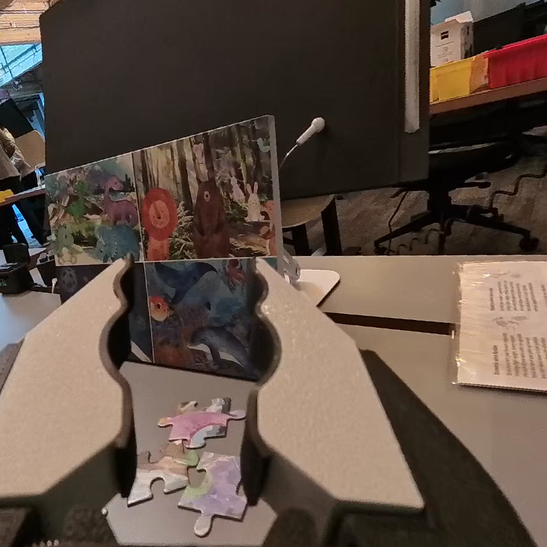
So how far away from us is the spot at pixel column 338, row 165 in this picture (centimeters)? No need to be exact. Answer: 35 cm
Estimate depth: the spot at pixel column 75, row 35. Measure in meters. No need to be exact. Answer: 0.48 m
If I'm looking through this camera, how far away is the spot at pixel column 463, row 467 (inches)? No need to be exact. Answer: 3 in
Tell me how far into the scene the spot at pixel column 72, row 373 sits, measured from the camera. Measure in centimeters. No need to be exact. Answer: 8 cm
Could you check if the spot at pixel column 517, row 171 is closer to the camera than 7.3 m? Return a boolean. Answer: true
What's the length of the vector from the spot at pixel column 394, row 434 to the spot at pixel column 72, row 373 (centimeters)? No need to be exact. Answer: 6 cm
